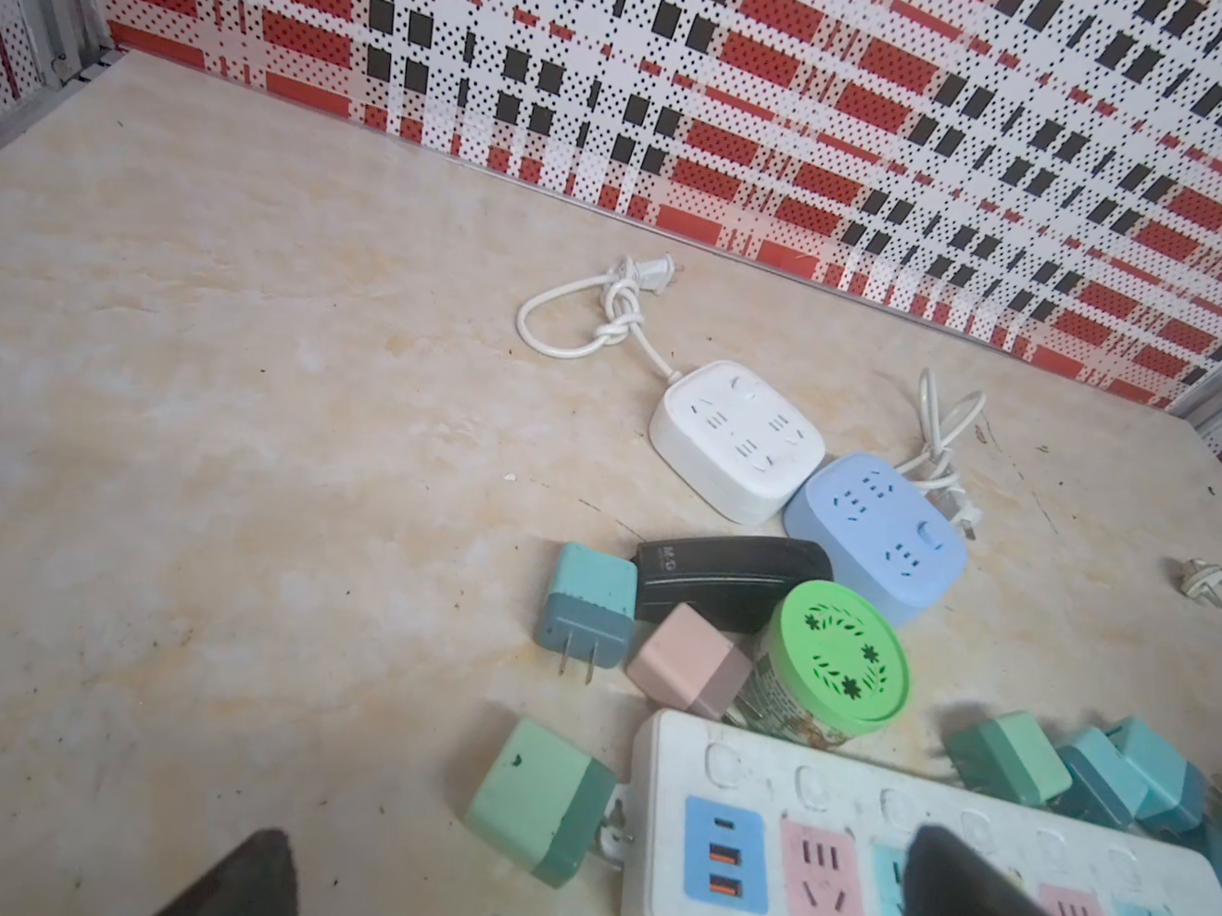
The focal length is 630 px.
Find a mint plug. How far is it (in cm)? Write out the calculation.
Position in the image: (538, 798)
Opposite edges: (489, 770), (596, 836)
Span in the image = √((596 − 489)² + (836 − 770)²) = 126 px
Real span ≈ 4.5 cm
Distance = focal length × real span / span in the image = 630 × 4.5 / 126 = 22.5 cm
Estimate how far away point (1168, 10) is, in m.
0.50
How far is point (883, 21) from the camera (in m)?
0.51
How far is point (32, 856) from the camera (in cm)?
19.8
